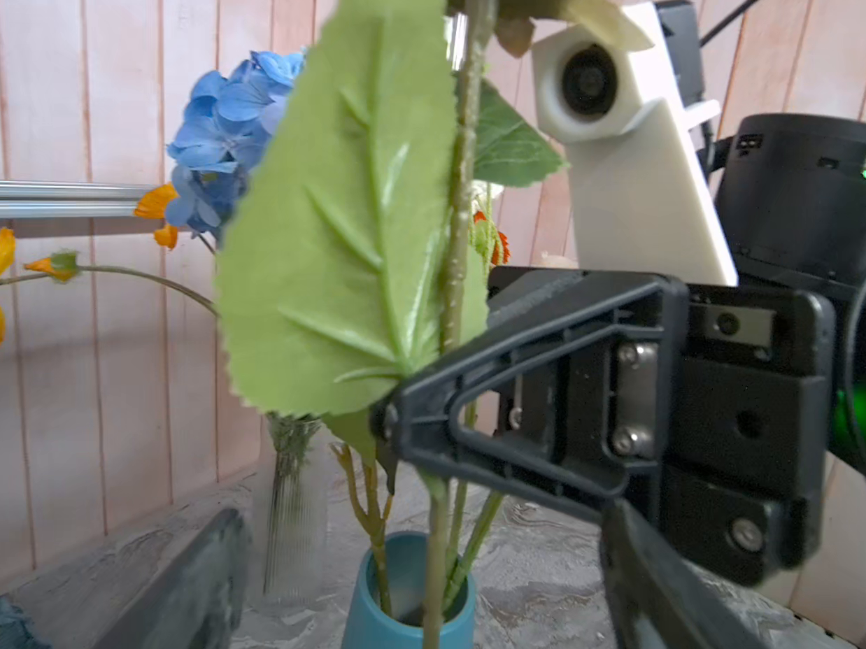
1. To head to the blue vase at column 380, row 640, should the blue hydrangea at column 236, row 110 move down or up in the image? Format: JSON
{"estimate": "down"}
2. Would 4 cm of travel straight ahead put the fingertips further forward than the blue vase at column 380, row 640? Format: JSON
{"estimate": false}
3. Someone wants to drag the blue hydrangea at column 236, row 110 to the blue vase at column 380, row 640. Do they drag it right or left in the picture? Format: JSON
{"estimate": "right"}
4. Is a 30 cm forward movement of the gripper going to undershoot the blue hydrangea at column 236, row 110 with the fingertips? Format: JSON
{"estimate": false}
